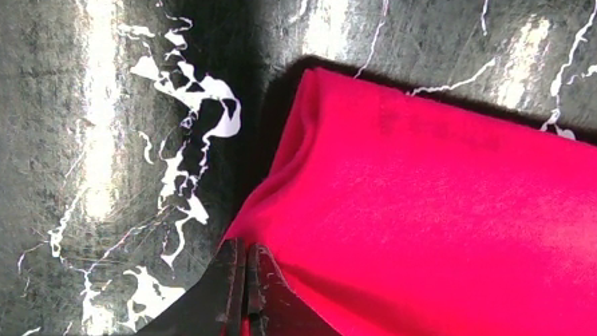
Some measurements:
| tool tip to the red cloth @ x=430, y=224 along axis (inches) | 0.3 |
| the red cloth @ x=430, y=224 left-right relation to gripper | right |
